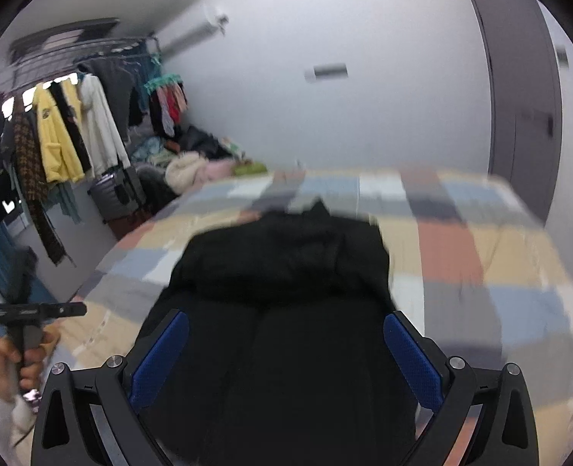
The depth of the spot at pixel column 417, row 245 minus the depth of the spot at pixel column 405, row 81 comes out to -0.81 m.
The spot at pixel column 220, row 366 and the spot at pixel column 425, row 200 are 0.79 m apart.
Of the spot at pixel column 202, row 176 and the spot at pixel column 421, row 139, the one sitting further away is the spot at pixel column 202, row 176.
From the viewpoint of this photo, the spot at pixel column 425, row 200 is 0.72 m away.
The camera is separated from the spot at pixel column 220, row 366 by 0.33 m.
